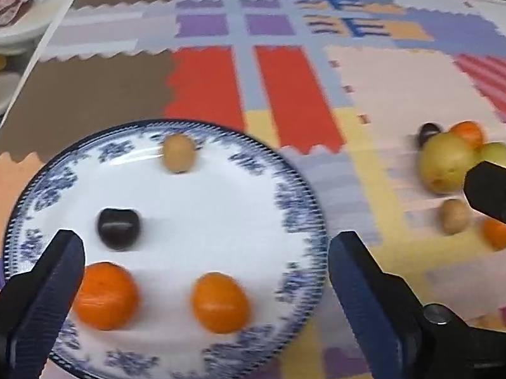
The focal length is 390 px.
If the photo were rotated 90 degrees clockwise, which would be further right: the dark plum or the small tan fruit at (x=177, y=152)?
the small tan fruit
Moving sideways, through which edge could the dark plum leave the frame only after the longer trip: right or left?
right
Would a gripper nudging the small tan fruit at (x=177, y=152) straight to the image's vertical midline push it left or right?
right
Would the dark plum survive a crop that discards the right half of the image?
yes
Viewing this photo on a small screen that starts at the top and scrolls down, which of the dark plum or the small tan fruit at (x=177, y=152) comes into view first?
the small tan fruit
